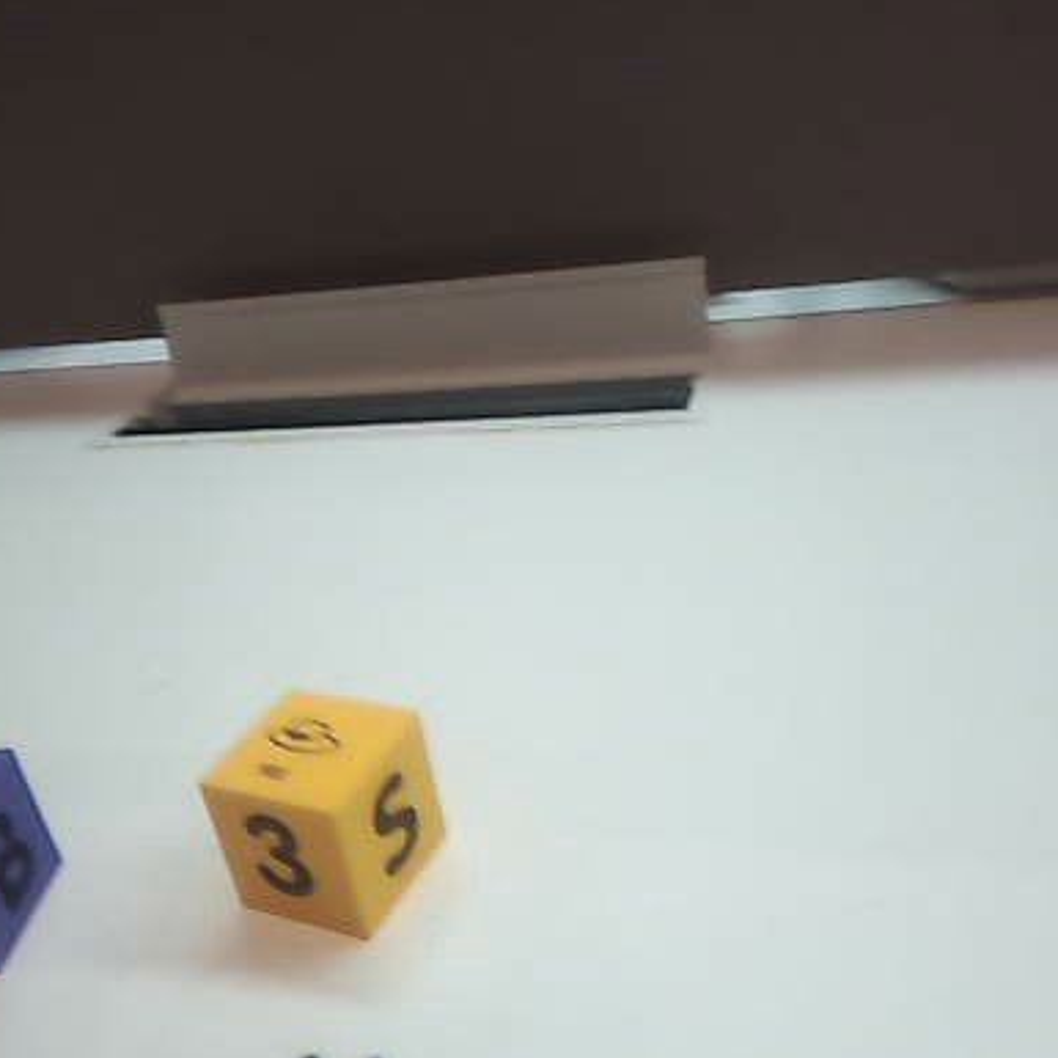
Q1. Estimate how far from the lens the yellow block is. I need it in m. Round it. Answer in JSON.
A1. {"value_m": 0.35}

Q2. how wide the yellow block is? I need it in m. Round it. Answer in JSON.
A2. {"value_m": 0.08}

